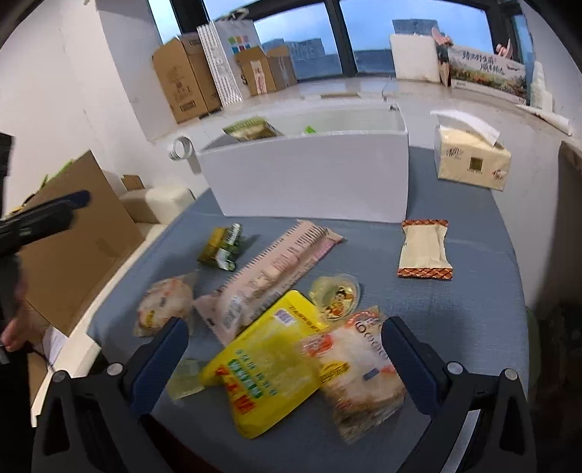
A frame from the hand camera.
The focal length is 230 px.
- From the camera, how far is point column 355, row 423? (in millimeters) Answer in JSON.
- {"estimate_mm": 117}
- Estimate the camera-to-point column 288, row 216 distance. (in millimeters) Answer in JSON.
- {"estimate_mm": 332}
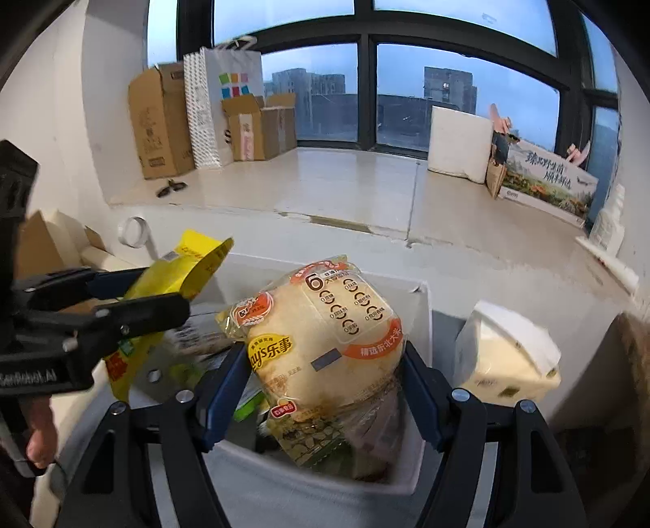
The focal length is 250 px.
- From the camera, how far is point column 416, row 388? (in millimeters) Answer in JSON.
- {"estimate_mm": 84}
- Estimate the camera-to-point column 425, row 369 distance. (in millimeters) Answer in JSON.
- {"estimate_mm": 89}
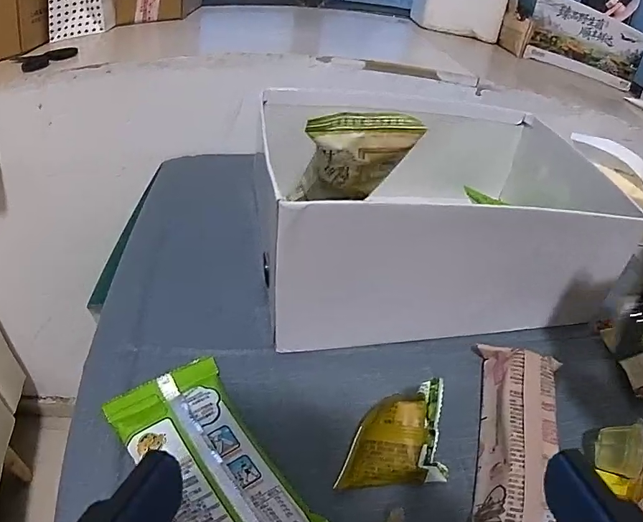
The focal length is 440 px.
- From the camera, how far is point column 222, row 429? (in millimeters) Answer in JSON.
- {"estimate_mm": 229}
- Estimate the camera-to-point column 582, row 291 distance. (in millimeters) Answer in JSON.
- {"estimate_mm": 311}
